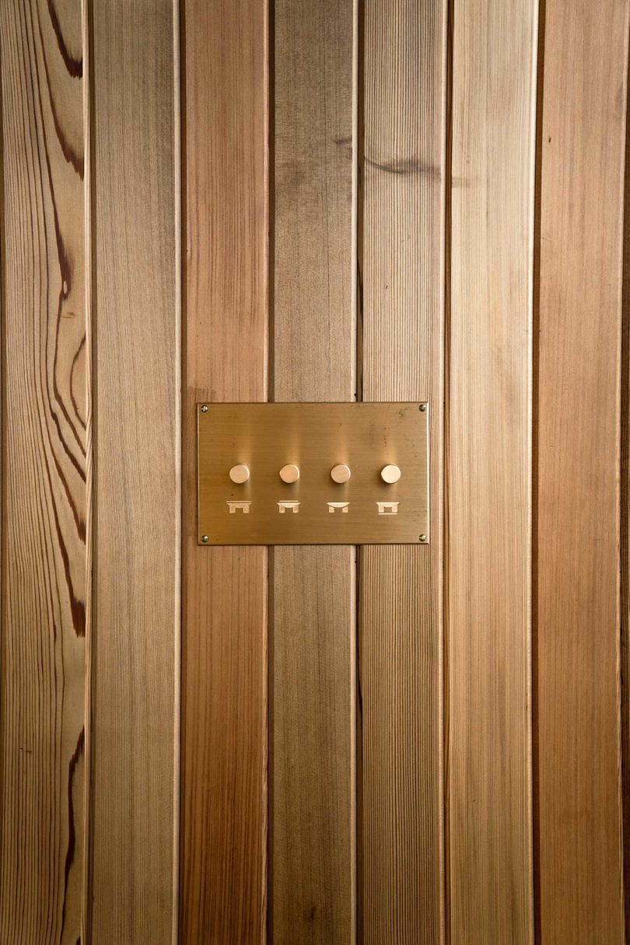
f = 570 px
Taking its longest dimension, the brass switch plate at 315,465 measures about 185 mm.
Relative to the camera, the brass switch plate at 315,465 sits at a depth of 462 mm.
